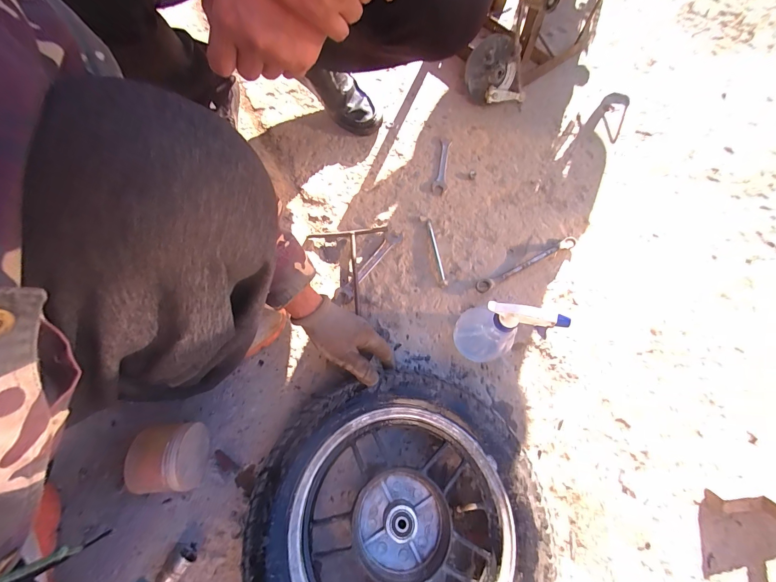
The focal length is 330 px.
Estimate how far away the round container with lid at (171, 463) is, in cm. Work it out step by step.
Opposite edges: (125, 458), (208, 458)
Actual span across the view ≈ 11.4 cm
Span in the image = 208 - 125 = 83 px
Distance from the camera = focal length * actual span / span in the image = 330 * 11.4 / 83 = 45.3 cm
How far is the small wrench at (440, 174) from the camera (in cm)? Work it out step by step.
Opposite edges: (442, 139), (438, 194)
Actual span across the view ≈ 11.9 cm
Span in the image = sqrt((442 - 438)^2 + (194 - 139)^2) = 55 px
Distance from the camera = focal length * actual span / span in the image = 330 * 11.9 / 55 = 71.4 cm
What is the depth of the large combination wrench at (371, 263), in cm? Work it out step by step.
Opposite edges: (392, 232), (340, 304)
Actual span across the view ≈ 16.7 cm
Span in the image = sqrt((392 - 340)^2 + (304 - 232)^2) = 89 px
Distance from the camera = focal length * actual span / span in the image = 330 * 16.7 / 89 = 61.9 cm
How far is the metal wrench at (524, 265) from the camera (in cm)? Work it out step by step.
Opposite edges: (476, 289), (576, 239)
Actual span across the view ≈ 20.7 cm
Span in the image = sqrt((576 - 476)^2 + (289 - 239)^2) = 112 px
Distance from the camera = focal length * actual span / span in the image = 330 * 20.7 / 112 = 61.0 cm
